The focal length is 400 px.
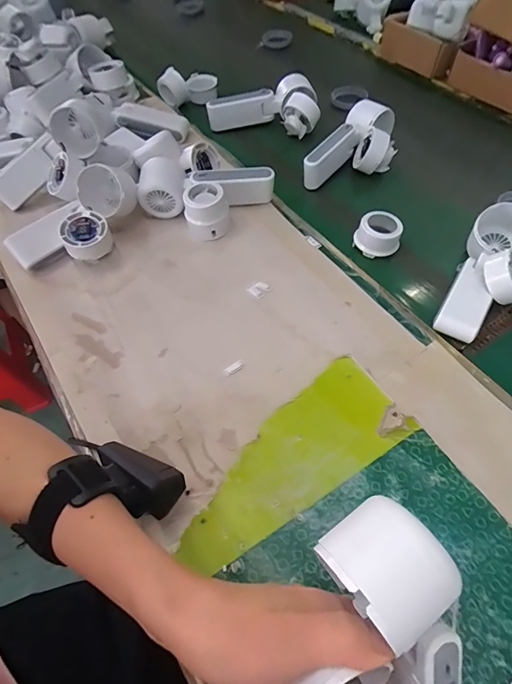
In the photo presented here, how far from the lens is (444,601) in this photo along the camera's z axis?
7.19 inches

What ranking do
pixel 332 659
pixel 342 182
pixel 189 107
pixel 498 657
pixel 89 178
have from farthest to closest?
pixel 189 107, pixel 342 182, pixel 89 178, pixel 498 657, pixel 332 659

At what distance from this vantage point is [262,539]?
1.002 ft

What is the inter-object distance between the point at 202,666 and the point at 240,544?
0.13 m

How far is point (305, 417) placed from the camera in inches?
14.26

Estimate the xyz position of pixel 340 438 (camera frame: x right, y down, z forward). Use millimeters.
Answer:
(75, 85, 349)

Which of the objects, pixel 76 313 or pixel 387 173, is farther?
pixel 387 173

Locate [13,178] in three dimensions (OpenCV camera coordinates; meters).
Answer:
(-0.305, -0.205, 0.510)

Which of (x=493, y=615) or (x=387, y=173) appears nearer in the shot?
(x=493, y=615)

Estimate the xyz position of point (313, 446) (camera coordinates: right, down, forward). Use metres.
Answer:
(0.051, 0.092, 0.347)

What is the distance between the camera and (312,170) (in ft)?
1.79

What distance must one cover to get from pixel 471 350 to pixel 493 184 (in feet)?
0.96

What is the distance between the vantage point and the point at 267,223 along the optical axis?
51.4 cm

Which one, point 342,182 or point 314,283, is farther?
point 342,182

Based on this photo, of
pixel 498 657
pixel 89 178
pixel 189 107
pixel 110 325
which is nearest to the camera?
pixel 498 657

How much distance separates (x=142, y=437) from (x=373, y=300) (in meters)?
0.28

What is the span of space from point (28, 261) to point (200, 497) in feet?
1.11

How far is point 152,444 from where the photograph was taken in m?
0.35

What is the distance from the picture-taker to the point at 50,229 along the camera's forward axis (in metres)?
0.46

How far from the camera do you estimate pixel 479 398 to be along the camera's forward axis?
1.190ft

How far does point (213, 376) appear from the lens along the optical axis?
0.39m

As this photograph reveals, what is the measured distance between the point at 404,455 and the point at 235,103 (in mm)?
583

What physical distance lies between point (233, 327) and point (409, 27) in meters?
0.70
